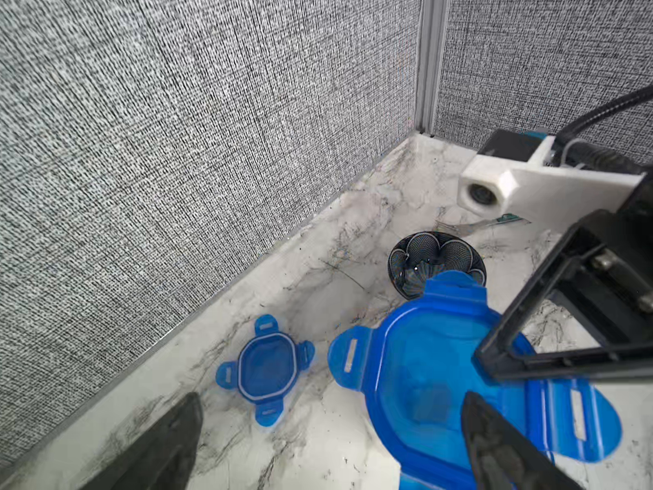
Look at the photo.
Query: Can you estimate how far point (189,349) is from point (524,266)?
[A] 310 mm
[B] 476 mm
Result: [B]
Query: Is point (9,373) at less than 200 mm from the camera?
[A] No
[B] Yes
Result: [A]
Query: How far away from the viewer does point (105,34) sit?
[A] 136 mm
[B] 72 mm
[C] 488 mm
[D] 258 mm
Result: [D]
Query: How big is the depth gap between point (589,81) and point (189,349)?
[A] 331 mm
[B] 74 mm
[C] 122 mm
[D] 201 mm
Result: [B]
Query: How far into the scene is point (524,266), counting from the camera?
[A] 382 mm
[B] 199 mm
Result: [A]
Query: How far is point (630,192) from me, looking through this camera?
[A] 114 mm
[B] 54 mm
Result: [A]
